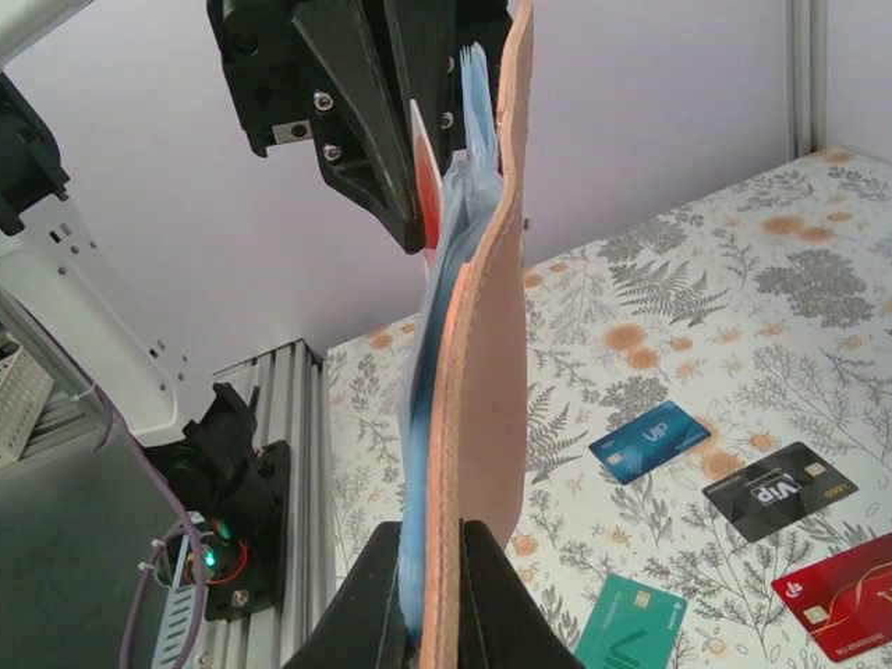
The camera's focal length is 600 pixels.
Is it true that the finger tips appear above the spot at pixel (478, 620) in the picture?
Yes.
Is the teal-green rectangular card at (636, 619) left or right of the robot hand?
Right.
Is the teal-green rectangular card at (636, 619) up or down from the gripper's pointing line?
Down.
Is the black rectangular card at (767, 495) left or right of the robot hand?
Right.
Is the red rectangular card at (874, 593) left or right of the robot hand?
Right.
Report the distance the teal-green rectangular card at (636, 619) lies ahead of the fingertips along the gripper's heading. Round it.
21 cm.
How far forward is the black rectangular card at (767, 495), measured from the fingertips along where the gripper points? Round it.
27 cm.
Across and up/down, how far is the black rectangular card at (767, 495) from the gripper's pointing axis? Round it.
23 cm right / 21 cm down.
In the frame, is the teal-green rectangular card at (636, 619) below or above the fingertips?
Below.
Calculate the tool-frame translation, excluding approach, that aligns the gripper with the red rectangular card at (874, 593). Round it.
26 cm right / 22 cm down.
